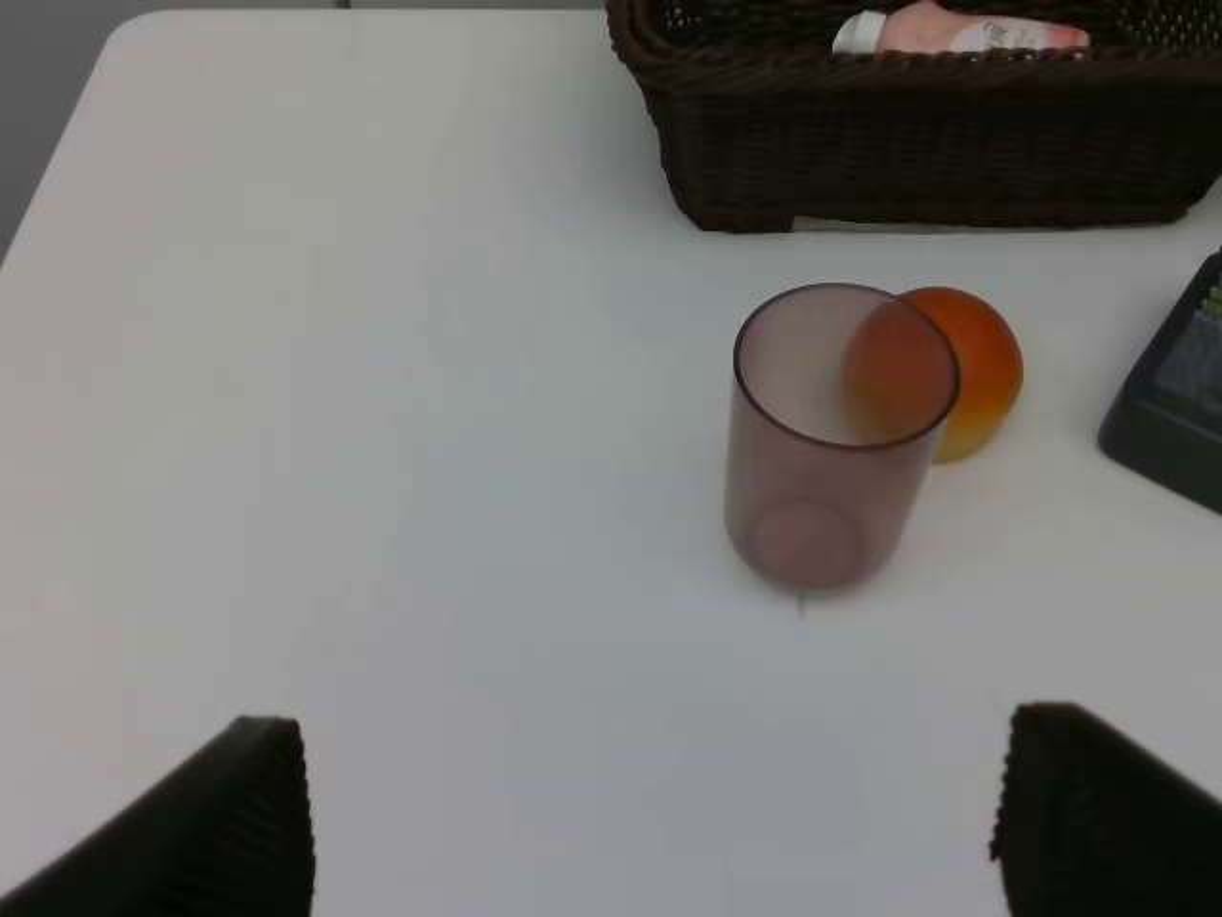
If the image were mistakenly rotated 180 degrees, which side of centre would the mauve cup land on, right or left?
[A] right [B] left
B
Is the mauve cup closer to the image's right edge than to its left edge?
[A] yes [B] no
A
